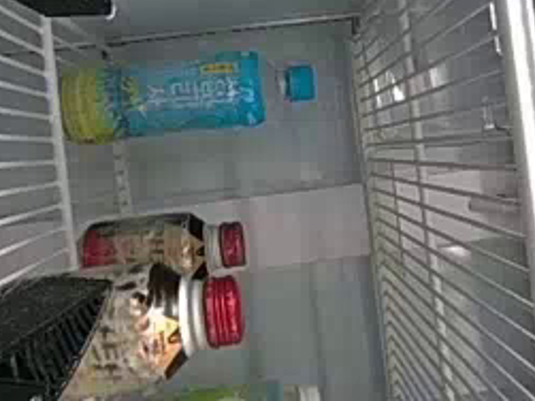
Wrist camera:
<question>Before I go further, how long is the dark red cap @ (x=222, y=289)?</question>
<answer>3.5 cm</answer>
